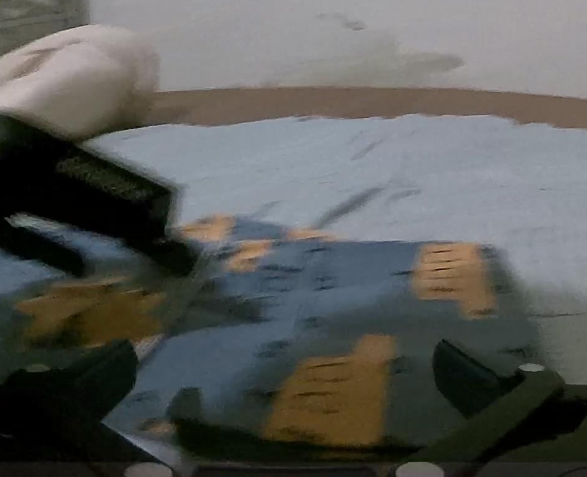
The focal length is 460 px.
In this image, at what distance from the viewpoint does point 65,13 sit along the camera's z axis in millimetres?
1669

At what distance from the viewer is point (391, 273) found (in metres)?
0.268

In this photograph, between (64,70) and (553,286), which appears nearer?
(553,286)

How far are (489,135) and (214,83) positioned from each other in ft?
4.401

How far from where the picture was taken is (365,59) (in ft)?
4.756

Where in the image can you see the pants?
(342, 318)

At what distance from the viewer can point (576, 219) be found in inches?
13.43

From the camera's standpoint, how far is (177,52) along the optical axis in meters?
1.686

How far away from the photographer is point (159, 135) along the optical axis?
78.2 centimetres

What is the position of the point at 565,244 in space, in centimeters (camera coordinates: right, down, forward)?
(20.6, 0.5, 30.8)

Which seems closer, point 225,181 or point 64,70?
point 225,181

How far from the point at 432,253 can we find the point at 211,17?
1.577 m

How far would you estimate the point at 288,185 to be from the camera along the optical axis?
485mm

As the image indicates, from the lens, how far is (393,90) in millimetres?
1350

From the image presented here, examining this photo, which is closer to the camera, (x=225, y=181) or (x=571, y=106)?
(x=225, y=181)

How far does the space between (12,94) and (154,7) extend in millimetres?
1208

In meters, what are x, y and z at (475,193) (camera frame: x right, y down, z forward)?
(0.171, -0.042, 0.413)

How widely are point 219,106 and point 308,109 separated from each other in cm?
28.6
